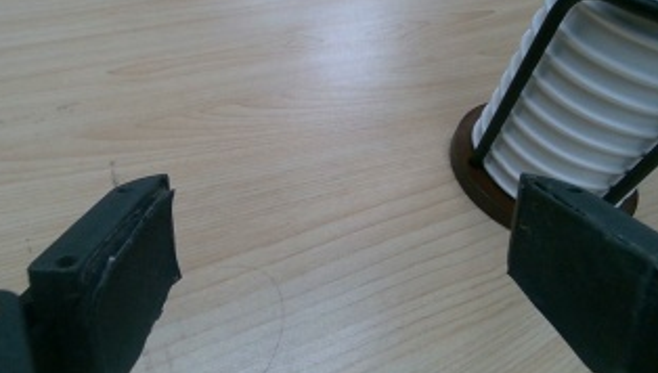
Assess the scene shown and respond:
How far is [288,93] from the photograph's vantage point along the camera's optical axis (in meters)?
0.30

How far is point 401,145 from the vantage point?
0.938ft

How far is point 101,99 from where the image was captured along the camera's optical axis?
0.27 metres

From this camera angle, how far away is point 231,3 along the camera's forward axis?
0.36m

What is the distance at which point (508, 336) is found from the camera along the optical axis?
219 millimetres

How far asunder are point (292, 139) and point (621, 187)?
0.17 m

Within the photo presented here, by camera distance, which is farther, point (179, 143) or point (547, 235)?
point (179, 143)

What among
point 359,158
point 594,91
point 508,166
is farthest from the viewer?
point 359,158

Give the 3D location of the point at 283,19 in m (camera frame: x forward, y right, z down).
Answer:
(0.355, -0.036, -0.132)

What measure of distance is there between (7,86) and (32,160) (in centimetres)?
7.0

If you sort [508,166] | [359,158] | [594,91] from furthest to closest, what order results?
[359,158]
[508,166]
[594,91]

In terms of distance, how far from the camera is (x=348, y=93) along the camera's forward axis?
0.31 meters

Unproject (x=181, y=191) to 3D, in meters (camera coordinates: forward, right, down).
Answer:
(0.240, -0.080, 0.003)

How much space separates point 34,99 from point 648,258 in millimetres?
307

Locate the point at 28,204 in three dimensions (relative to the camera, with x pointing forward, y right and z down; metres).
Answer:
(0.221, -0.154, 0.009)

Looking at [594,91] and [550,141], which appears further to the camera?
[550,141]

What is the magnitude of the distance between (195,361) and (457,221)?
0.503ft

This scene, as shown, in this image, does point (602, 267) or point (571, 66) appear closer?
point (602, 267)

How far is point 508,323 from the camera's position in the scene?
22.3cm

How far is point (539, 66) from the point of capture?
21.4 centimetres

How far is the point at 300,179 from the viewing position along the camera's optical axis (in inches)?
10.13

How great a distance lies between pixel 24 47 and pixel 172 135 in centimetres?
13.7

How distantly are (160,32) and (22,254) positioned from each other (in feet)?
0.62
